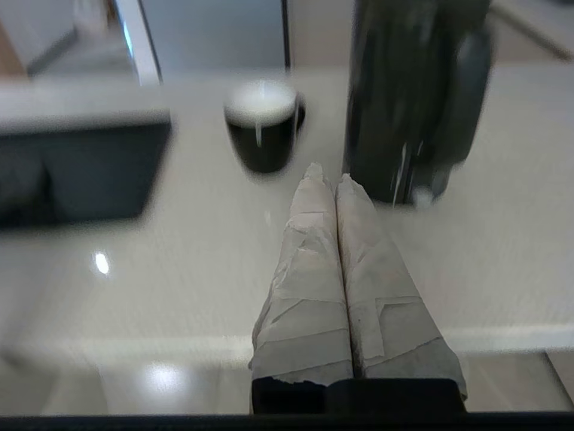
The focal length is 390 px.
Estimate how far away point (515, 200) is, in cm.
45.1
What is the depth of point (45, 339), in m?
0.326
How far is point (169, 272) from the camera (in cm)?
37.0
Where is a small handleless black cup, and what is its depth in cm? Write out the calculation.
Position in the image: (264, 125)
Endpoints: (226, 118), (297, 134)
Size in the image = √((297 − 226)² + (134 − 118)²) = 73 px
Real size ≈ 8.4 cm
Distance from the camera = focal length × real size ÷ size in the image = 390 × 8.4 ÷ 73 = 44.9 cm
